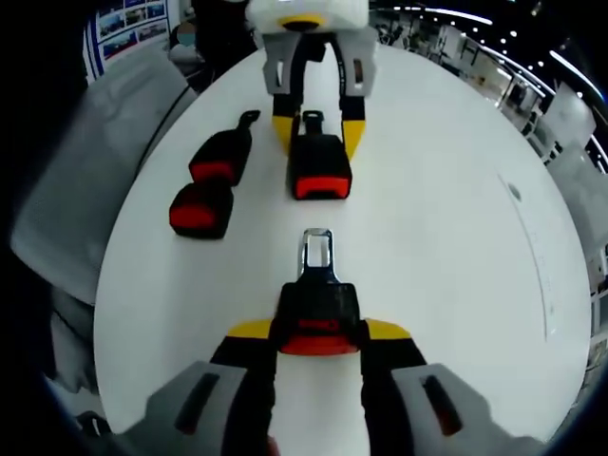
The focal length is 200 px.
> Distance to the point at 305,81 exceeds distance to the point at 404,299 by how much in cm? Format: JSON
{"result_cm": 19.3}
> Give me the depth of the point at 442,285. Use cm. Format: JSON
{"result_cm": 14.1}
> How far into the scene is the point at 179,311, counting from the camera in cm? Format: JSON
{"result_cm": 12.5}
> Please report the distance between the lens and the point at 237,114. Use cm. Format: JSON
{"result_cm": 25.6}
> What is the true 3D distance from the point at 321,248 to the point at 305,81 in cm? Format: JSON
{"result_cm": 36.8}
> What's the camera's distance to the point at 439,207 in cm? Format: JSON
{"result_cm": 18.1}
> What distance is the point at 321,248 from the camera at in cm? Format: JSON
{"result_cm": 15.5}
